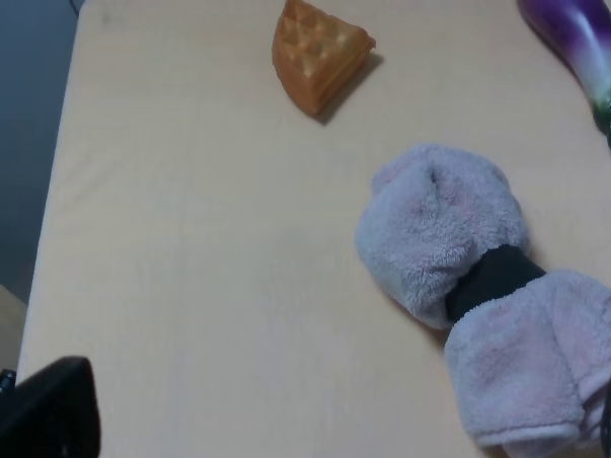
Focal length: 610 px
Of the two sideways gaps around the towel at pixel [442, 208], is the gap to the left border the smaller one?
=> no
Suppose someone pokes the towel at pixel [442, 208] so it slides right in the picture; does it go toward the centre or away from the centre of the frame?
=> away from the centre
